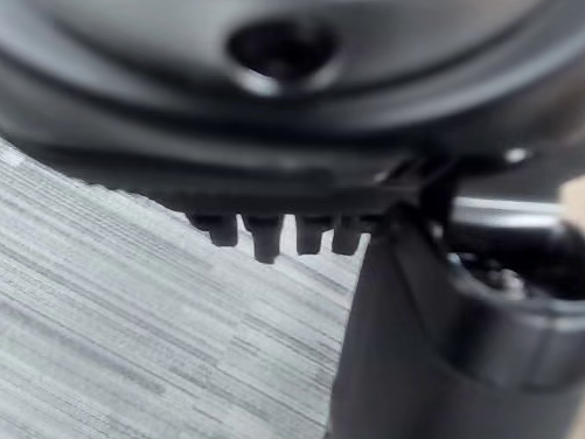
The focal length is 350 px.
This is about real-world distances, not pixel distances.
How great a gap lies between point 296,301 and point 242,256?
11.7 centimetres

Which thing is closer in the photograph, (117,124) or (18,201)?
(117,124)

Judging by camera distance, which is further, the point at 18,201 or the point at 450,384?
the point at 18,201

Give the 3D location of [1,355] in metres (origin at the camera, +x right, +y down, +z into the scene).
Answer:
(-0.385, 0.180, 0.439)

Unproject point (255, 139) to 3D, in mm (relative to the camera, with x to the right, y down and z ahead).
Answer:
(-5, -10, 44)

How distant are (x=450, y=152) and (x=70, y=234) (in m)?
0.603

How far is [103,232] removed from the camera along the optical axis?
542 millimetres

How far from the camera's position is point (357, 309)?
0.218ft

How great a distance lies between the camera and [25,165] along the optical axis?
56.5 centimetres

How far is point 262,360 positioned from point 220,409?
0.089m

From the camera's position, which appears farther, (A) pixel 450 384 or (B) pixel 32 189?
(B) pixel 32 189

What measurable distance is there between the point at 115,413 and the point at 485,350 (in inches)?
20.93

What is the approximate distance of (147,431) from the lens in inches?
17.04

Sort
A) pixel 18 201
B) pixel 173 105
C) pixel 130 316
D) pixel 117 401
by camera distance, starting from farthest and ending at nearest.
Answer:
pixel 18 201 → pixel 130 316 → pixel 117 401 → pixel 173 105

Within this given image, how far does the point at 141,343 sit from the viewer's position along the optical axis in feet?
1.580

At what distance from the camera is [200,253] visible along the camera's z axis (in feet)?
1.838

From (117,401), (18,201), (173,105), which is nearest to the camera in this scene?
(173,105)

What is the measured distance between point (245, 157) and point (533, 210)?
0.129 ft

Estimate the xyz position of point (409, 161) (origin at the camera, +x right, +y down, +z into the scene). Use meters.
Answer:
(0.015, -0.007, 0.047)

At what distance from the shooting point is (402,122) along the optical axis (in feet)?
0.141

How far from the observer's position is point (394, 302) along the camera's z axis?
5.4cm

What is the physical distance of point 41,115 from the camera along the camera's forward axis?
4.3 cm

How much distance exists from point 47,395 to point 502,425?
55.9 cm
